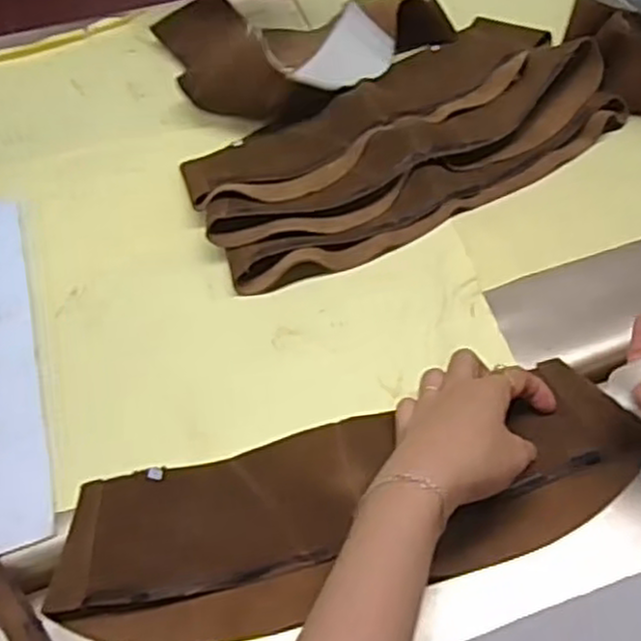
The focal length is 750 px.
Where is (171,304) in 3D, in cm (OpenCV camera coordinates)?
(-10.5, -1.3, 55.1)

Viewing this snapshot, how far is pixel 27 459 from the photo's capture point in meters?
0.490

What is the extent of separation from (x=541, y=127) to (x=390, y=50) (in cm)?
16.1

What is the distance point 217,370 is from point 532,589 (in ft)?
0.802

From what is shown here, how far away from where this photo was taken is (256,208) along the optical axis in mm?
553

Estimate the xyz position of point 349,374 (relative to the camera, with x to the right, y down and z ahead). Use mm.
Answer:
(22, 35, 507)

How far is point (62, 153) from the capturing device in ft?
2.115

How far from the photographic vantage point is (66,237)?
0.590 m

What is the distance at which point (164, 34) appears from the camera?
700mm

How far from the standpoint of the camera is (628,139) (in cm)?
60.4

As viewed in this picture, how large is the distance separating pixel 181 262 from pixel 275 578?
0.246 metres

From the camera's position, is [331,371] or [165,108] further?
[165,108]

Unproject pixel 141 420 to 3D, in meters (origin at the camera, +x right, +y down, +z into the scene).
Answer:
(-0.114, 0.064, 0.505)

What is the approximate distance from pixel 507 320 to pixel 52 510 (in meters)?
0.315

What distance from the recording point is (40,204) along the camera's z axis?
0.611 metres

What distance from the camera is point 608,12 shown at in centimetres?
58.4

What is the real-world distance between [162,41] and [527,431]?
49.0cm

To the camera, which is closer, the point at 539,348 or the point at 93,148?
the point at 539,348

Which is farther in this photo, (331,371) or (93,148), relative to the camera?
(93,148)

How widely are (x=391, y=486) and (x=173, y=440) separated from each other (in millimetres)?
189

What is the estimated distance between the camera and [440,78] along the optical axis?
0.661 m
